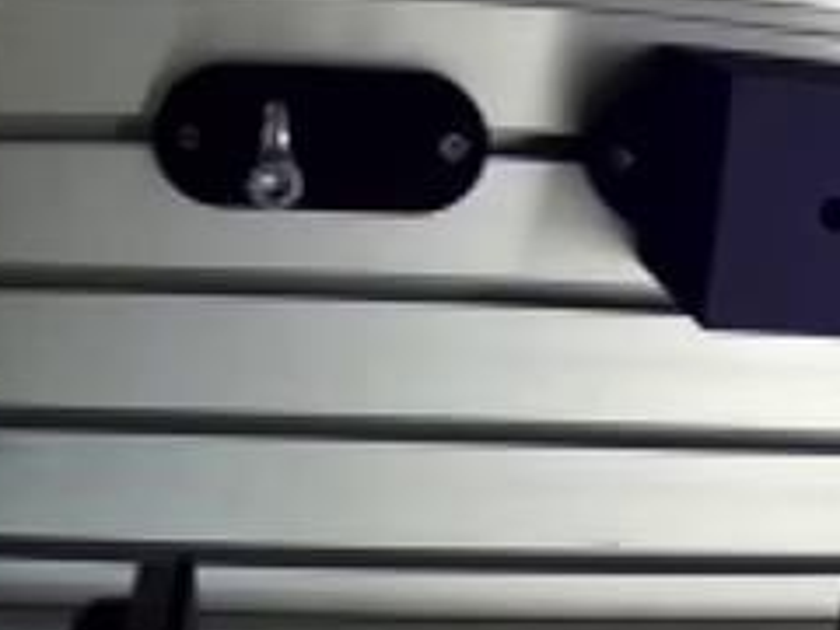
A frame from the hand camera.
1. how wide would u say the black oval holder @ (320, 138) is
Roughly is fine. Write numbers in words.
Five centimetres
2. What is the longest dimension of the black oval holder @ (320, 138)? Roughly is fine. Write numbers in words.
Eleven centimetres
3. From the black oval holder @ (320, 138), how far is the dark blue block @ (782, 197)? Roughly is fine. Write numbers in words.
Fourteen centimetres
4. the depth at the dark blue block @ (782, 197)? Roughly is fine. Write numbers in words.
Thirty-six centimetres
